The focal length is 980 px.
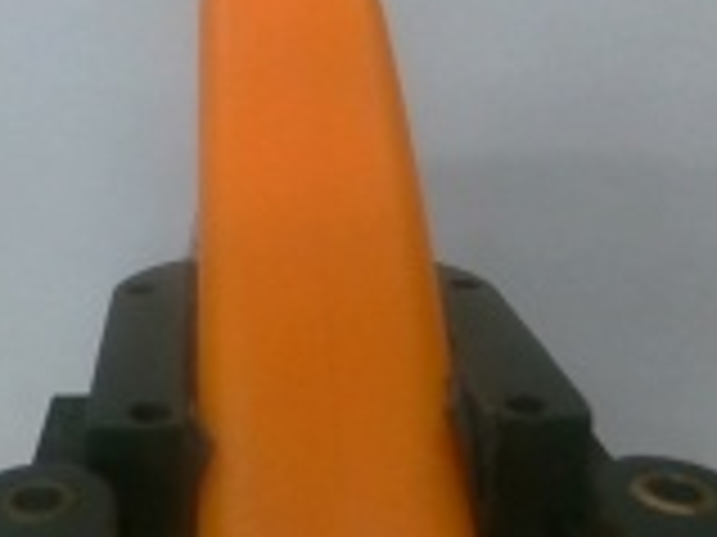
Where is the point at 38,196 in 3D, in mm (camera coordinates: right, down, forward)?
(-68, -15, 202)

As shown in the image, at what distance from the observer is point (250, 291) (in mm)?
84

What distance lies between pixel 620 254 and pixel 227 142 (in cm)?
10.3

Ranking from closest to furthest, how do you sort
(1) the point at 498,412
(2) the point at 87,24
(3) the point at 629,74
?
1. (1) the point at 498,412
2. (3) the point at 629,74
3. (2) the point at 87,24

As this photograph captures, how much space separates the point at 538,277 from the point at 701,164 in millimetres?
37

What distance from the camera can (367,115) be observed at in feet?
0.300

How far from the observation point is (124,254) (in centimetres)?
18.9

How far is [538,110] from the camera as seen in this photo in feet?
0.653

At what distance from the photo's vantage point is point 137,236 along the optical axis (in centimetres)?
19.2

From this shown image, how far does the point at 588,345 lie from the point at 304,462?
0.319 feet

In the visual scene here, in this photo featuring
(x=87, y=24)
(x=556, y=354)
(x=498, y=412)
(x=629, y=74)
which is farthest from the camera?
(x=87, y=24)

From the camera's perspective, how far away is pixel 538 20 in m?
0.215

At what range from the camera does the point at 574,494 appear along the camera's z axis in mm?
77

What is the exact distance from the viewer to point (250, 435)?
7.8 cm

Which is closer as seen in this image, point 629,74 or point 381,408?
point 381,408

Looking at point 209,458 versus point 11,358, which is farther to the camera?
point 11,358

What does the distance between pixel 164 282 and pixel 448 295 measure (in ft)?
0.100

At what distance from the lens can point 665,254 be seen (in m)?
0.174

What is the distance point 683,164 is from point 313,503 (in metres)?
0.131

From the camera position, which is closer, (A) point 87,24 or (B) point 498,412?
(B) point 498,412

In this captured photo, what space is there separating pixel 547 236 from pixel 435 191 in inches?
0.90

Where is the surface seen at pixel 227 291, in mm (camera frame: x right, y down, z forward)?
(-12, 2, 84)

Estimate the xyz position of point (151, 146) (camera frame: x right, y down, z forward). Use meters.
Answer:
(-0.045, -0.026, 0.207)
